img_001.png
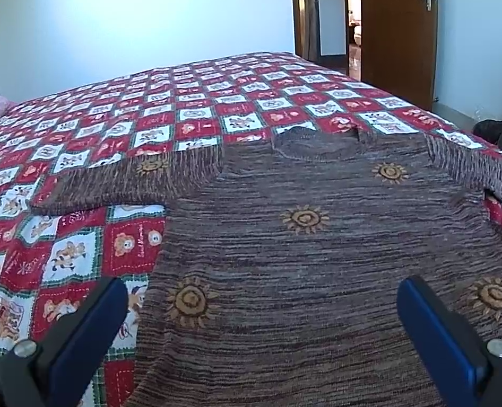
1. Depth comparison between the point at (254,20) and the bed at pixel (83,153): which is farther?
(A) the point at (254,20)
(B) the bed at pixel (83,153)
(A)
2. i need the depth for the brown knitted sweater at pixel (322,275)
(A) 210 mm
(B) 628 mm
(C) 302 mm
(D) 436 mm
(C)
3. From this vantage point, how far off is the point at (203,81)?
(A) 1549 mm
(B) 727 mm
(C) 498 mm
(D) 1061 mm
(D)
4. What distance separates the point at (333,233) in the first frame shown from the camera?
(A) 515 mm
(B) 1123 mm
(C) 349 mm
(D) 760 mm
(C)
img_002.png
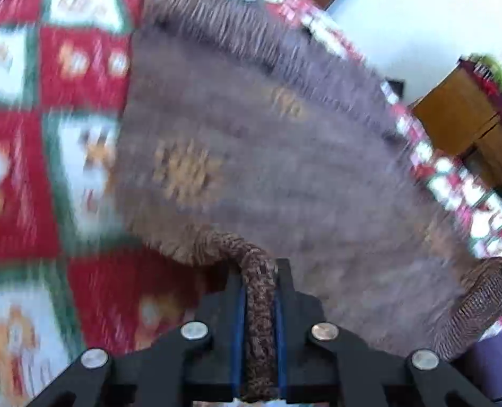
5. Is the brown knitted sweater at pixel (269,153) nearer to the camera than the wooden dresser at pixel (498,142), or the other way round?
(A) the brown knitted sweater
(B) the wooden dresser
(A)
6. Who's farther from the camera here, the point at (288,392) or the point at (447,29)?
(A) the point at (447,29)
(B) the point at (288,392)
(A)
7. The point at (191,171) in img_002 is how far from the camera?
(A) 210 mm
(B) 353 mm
(A)
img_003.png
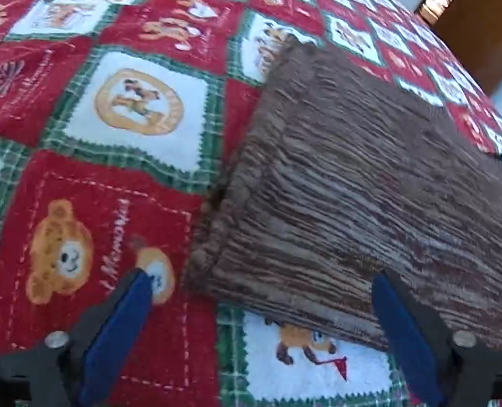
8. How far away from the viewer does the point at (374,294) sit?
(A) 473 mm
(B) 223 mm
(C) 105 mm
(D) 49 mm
(C)
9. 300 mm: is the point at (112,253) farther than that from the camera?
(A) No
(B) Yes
(A)
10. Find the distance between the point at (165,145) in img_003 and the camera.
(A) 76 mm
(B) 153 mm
(B)
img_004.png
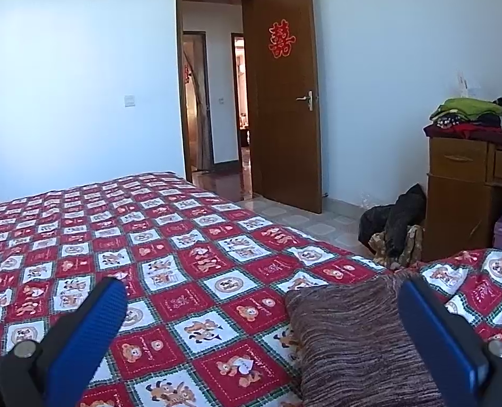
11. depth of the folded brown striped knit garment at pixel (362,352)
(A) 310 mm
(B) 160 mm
(A)
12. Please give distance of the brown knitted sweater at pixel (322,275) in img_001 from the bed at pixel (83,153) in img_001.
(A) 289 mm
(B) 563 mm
(B)
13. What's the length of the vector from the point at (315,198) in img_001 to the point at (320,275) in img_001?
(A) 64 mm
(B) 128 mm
(B)
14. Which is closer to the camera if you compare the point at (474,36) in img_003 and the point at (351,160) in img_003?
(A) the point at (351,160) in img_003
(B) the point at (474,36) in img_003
(A)
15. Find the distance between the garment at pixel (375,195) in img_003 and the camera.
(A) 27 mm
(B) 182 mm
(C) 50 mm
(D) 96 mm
(B)
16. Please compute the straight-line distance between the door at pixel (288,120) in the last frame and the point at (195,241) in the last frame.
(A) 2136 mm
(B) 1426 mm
(A)
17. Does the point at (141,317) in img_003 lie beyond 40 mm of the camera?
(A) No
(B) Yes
(B)
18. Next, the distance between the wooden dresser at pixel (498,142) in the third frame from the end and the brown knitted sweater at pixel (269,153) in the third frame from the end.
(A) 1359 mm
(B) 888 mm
(A)
